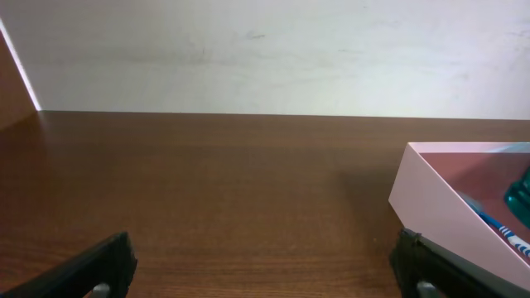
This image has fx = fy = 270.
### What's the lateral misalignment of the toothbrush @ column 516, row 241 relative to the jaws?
11.0 inches right

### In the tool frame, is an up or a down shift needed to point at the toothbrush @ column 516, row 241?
down

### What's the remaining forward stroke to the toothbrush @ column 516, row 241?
6.0 inches

